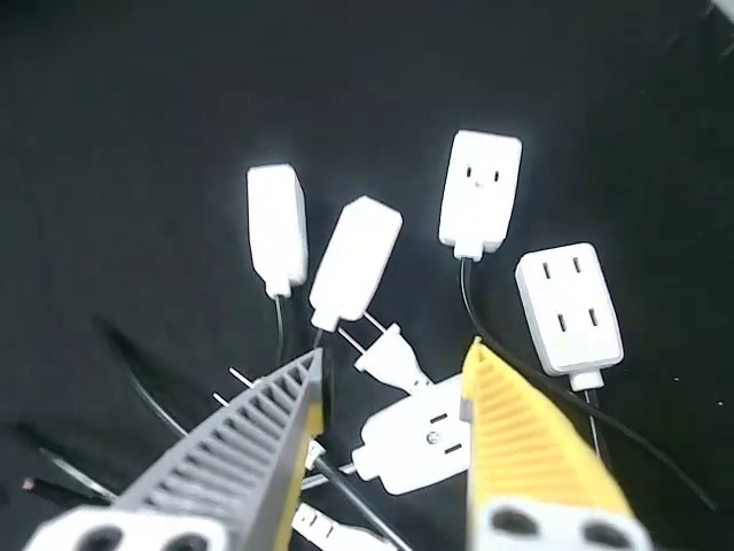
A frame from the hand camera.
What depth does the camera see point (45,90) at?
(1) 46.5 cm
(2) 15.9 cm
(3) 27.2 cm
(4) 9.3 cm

3

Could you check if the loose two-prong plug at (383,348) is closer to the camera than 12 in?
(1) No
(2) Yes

2

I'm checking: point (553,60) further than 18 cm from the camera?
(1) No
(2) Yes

2

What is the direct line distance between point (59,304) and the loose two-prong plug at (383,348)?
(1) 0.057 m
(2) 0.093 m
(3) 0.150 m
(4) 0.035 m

3

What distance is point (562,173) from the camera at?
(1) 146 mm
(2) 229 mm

2

